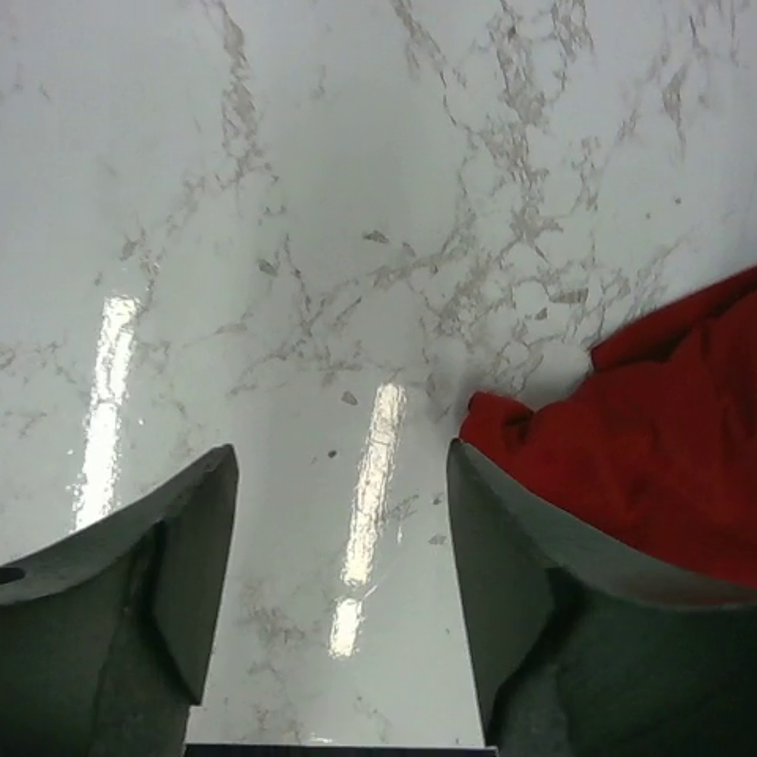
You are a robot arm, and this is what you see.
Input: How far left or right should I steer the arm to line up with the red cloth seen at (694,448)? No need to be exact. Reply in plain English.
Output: In the left-right direction, the red cloth seen at (694,448) is displaced from the claw by 21 centimetres right.
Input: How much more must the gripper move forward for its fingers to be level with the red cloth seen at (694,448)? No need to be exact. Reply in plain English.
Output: The approach depth from the fingertips to the red cloth seen at (694,448) is about 12 centimetres.
